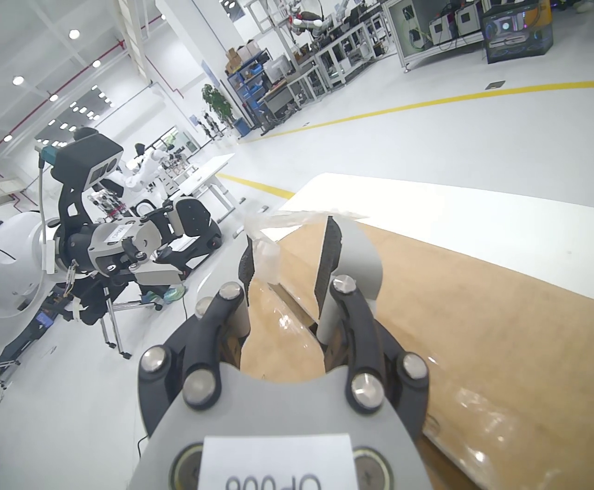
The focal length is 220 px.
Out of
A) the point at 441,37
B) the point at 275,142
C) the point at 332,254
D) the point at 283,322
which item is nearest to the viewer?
the point at 332,254

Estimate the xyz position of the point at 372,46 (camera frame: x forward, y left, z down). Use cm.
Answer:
(428.1, -173.9, -391.5)

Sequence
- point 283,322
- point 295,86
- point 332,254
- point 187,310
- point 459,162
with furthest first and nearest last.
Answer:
point 295,86
point 187,310
point 459,162
point 283,322
point 332,254

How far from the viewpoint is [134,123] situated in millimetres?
5898

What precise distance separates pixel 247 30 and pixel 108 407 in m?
7.08

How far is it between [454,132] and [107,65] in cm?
788.6

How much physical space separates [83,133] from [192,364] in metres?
0.28

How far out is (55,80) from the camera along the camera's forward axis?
4.57 meters

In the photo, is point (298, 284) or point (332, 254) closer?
point (332, 254)

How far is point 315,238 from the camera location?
0.911ft

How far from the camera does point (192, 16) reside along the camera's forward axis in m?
4.20

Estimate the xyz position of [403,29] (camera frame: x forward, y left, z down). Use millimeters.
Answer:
(2622, -1483, -2682)

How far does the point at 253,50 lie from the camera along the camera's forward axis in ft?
15.02

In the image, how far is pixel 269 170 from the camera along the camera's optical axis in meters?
3.24

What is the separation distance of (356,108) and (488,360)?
354.6 centimetres

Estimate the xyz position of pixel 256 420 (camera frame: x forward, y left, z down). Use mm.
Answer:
(51, 7, 43)

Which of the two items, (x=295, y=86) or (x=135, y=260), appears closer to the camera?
(x=135, y=260)

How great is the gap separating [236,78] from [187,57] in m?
2.21

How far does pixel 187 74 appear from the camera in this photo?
19.288 feet

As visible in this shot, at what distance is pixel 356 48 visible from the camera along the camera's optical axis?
14.066 ft

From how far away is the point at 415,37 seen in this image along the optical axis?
2586 mm

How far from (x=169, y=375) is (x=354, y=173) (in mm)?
2011

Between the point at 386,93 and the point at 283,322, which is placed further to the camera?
the point at 386,93
